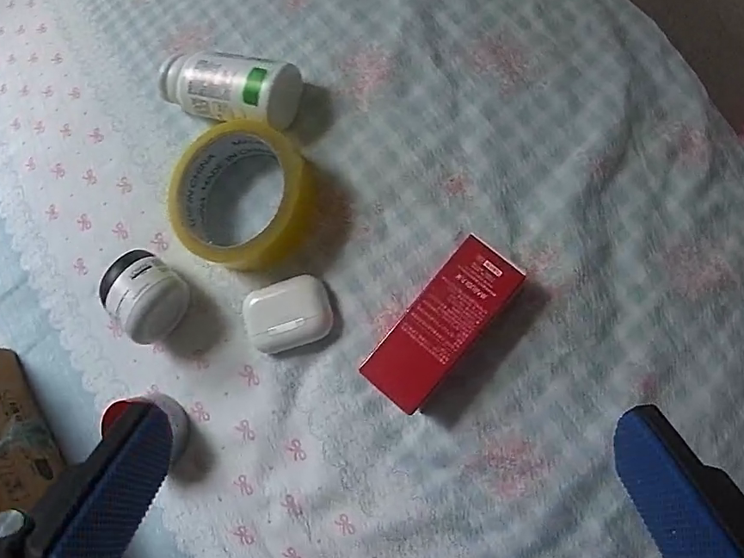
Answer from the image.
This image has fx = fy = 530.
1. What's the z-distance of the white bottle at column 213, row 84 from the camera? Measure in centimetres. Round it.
34 cm, roughly.
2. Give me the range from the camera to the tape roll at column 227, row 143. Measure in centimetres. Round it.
It's about 35 cm away.
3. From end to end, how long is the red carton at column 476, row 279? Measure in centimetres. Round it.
It measures roughly 10 cm.
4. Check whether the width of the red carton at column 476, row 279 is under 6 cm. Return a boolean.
true
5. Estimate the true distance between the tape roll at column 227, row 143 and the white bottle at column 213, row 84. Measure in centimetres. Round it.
I'd say 4 cm.
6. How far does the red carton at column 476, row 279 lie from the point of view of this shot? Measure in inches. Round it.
Depth: 12 in.
